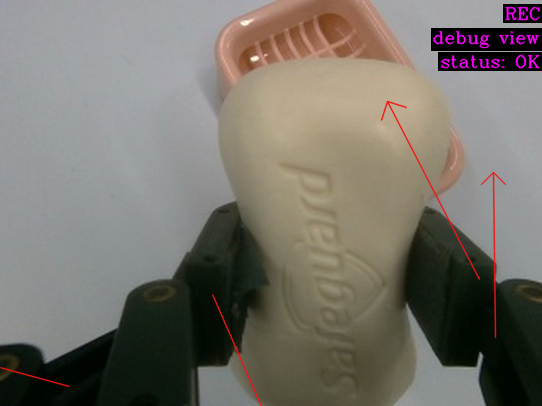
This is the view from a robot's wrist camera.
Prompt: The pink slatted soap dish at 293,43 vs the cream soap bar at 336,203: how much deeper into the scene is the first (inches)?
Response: 4.6

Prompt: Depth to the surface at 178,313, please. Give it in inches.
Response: 2.5

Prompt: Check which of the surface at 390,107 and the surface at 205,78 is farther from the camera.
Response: surface at 205,78

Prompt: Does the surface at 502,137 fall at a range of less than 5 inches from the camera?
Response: no

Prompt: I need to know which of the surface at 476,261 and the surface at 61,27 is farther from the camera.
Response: surface at 61,27

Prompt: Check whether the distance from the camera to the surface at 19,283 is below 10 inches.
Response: yes

